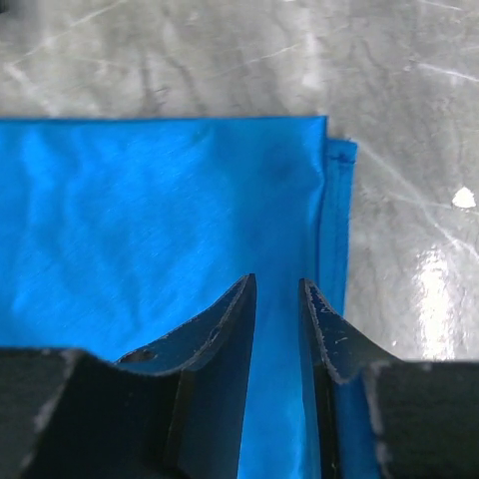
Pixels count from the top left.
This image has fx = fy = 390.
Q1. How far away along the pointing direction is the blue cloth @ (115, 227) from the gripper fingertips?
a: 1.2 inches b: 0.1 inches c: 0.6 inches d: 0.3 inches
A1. a: 1.2 inches

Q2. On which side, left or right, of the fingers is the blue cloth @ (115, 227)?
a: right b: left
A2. b: left

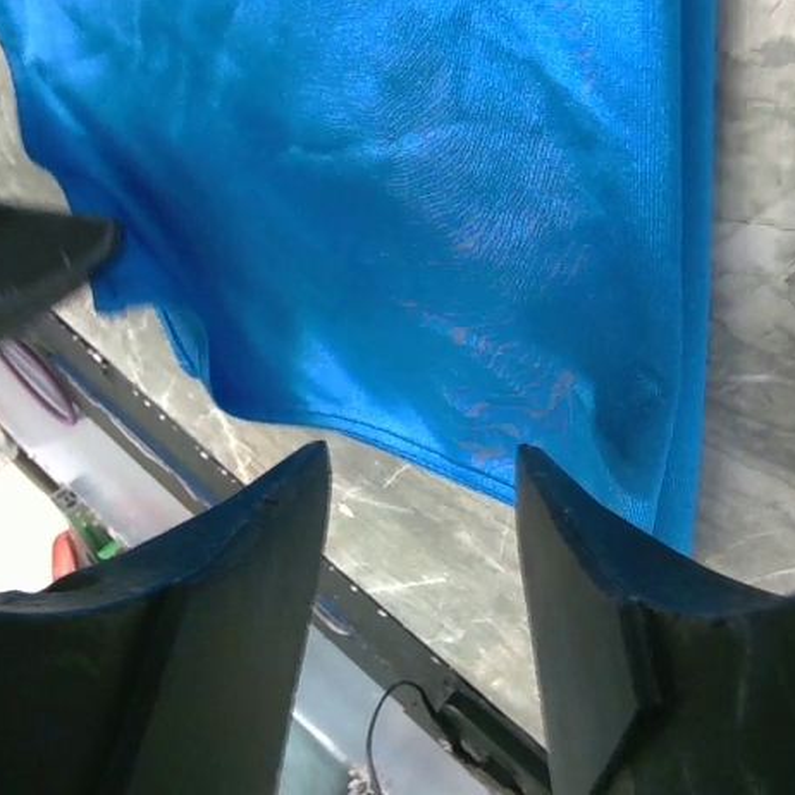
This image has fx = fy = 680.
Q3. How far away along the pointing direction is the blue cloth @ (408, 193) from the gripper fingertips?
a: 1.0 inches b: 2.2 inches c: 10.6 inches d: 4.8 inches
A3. b: 2.2 inches

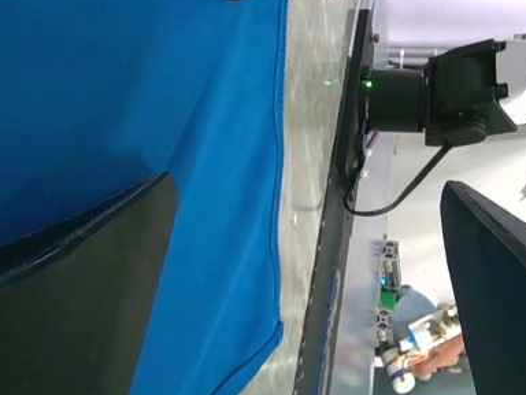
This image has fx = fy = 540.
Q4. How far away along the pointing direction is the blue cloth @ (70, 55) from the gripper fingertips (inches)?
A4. 0.5 inches.

